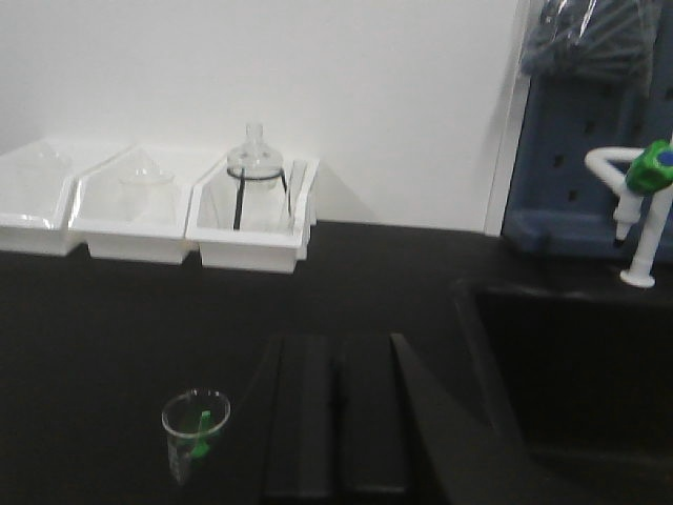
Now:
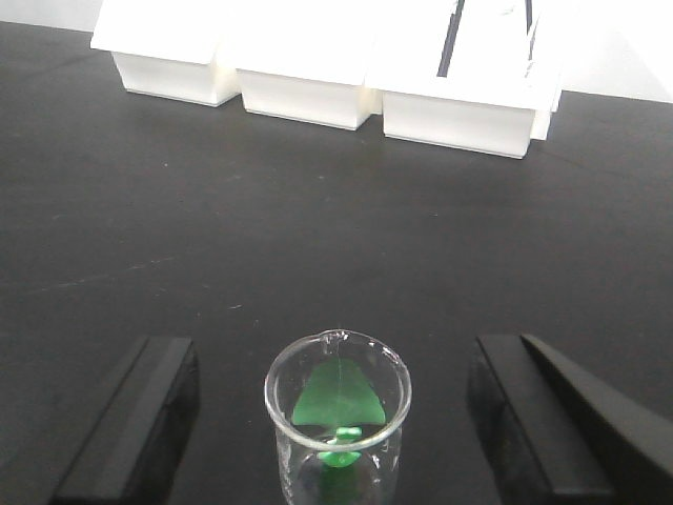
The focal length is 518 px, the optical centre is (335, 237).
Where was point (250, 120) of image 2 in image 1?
[96, 264]
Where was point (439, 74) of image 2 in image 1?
[234, 227]
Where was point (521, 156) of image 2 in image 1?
[291, 272]
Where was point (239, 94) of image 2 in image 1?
[84, 244]
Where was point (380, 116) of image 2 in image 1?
[197, 252]
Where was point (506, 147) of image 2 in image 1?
[281, 268]
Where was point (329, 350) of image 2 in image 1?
[189, 401]
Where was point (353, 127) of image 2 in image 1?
[179, 263]
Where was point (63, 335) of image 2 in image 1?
[8, 436]
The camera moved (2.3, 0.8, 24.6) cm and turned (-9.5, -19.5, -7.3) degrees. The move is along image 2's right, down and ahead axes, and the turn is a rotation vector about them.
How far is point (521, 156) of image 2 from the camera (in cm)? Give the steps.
Match in image 1: (291, 272)
Lens distortion: small
Without the rotation = (291, 272) rotated by (9.5, 19.5, 7.3) degrees = (472, 191)
Parallax in x = 472 - 521 = -49 px
Pixels from centre = 472 - 335 = 137 px
Depth = (focal length * move right - pixels from centre * move ahead) / parallax = (518 * 2.3 - 137 * 24.6) / (-49) = (1191.4 - 3370.2) / (-49) = -2178.8 / (-49) = 44.5 cm
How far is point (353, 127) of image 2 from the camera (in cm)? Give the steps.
Match in image 1: (179, 263)
Lens distortion: small
Without the rotation = (179, 263) rotated by (9.5, 19.5, 7.3) degrees = (363, 169)
Parallax in y = 169 - 127 = 42 px
Pixels from centre = 169 - 237 = -68 px
Depth = (focal length * move down - pixels from centre * move ahead) / parallax = (518 * 0.8 - (-68) * 24.6) / 42 = (414.4 - (-1672.8)) / 42 = 2087.2 / 42 = 49.7 cm
